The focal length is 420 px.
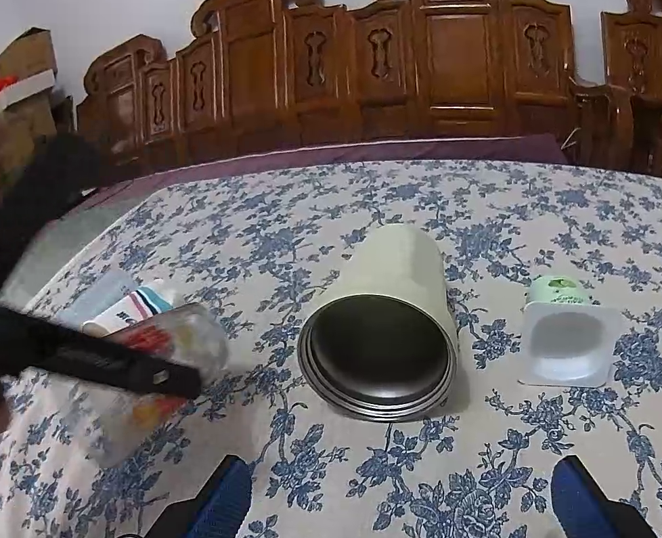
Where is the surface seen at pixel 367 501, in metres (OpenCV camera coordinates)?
(0.016, 0.123, 0.197)

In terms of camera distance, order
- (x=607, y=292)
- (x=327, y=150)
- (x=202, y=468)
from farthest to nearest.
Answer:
1. (x=327, y=150)
2. (x=607, y=292)
3. (x=202, y=468)

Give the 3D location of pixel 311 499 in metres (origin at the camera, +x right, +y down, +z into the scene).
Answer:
(-0.015, 0.126, 0.206)

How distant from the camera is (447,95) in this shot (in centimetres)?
117.7

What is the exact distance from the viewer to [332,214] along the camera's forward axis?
531mm

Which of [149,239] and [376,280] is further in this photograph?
[149,239]

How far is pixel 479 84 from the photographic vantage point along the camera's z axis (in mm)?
1131

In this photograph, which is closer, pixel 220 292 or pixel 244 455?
pixel 244 455

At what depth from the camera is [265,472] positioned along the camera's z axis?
0.744 feet

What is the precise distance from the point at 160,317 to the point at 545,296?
24.0cm

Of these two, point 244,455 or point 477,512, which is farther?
point 244,455

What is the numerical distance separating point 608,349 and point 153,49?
6.143 feet

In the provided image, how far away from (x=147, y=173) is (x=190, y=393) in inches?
67.68

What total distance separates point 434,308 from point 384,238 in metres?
0.10

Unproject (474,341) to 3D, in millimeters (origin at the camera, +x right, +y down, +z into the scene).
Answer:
(104, 52, 288)

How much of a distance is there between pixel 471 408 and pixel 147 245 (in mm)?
526

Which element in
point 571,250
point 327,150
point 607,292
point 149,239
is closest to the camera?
point 607,292

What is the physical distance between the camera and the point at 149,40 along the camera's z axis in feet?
4.82

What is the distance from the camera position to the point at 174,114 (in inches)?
60.78

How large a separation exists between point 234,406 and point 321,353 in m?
0.09

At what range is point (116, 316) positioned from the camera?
0.31 m

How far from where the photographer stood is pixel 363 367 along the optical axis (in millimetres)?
258

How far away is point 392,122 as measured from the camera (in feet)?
4.14
